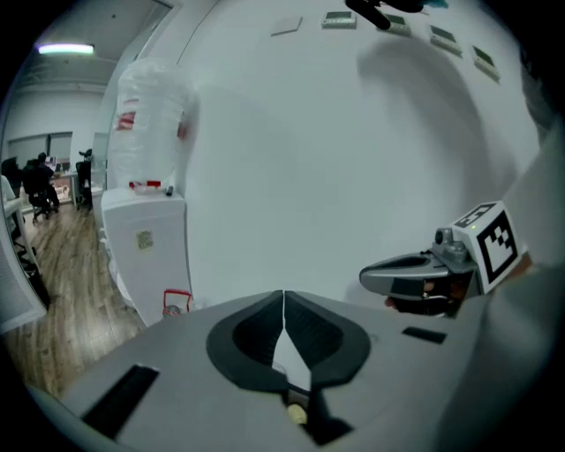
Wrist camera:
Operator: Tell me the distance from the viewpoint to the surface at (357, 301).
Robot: 23.8 cm.
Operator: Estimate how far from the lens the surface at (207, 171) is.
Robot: I'd estimate 35.3 cm.
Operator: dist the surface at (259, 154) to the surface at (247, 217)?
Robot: About 14.7 cm, straight-line.
